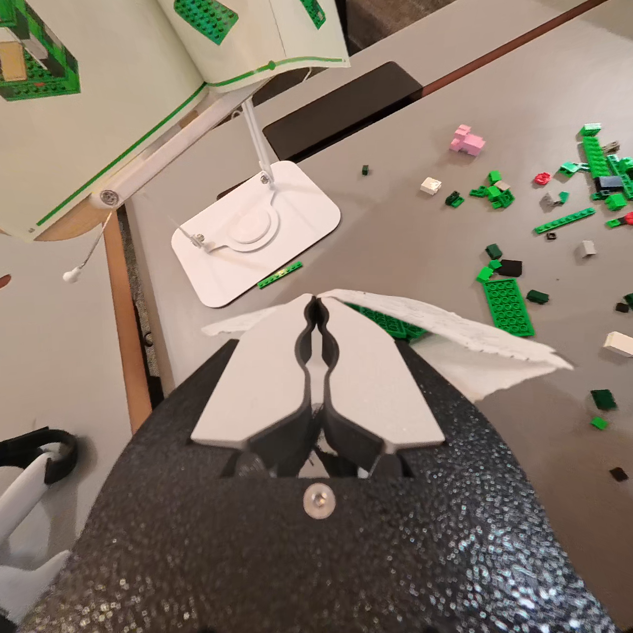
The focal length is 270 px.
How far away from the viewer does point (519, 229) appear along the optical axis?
1.024ft

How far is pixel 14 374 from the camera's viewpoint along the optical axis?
32.0cm

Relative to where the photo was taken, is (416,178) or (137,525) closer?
(137,525)

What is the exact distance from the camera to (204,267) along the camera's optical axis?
1.240 ft

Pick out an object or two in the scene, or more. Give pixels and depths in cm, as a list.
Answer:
- pink pig (467, 142): 35.0 cm
- thin green strip (280, 275): 35.0 cm
- open instruction booklet (143, 61): 19.1 cm
- torn white paper bag (445, 337): 13.9 cm
- white book stand (253, 229): 37.3 cm

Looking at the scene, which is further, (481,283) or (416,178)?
(416,178)

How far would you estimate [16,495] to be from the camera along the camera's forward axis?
22.7 centimetres

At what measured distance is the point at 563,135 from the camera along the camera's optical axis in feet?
1.125

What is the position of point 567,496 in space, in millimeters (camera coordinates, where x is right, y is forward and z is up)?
(212, 224, -152)

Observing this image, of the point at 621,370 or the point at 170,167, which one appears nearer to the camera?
the point at 621,370

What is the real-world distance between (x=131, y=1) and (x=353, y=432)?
0.290 m

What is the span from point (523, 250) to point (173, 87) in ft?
1.231

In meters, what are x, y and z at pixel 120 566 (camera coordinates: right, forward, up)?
(-0.031, 0.042, -0.039)

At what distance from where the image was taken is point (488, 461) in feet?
0.196

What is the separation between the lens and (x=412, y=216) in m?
0.346

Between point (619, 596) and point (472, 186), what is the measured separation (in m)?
0.407

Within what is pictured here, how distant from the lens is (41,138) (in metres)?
0.183

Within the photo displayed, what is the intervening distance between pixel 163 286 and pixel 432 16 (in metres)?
0.660
